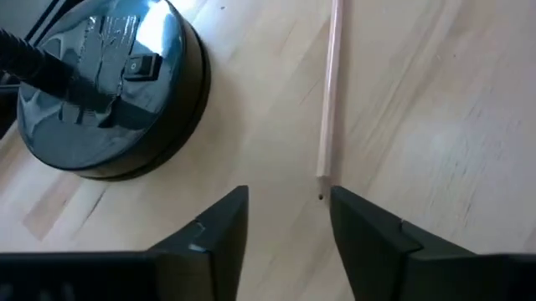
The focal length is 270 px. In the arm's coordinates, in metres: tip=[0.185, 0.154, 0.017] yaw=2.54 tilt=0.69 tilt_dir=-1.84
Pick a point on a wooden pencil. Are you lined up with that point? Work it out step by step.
Wooden pencil: at (329, 92)
Spot straight below the gripper: (304, 206)
Gap right in the picture ≈ 0.016 m
Gap up in the picture ≈ 0.061 m
Picture right, in the arm's axes = (cos(yaw), sin(yaw)) = (cos(2.54), sin(2.54)) = (-0.824, 0.566)
Picture up, in the arm's axes = (-sin(yaw), cos(yaw)) = (-0.566, -0.824)
Move = gap right × picture right + gap up × picture up = 0.016 × (-0.824, 0.566) + 0.061 × (-0.566, -0.824) = (-0.048, -0.041) m
Target = tip + move = (0.185, 0.154) + (-0.048, -0.041) = (0.137, 0.113) m
Length of the move = √((-0.048)² + (-0.041)²) = 0.063 m
Lined up (within 0.02 m)? 0.063 ≥ 0.02, so no
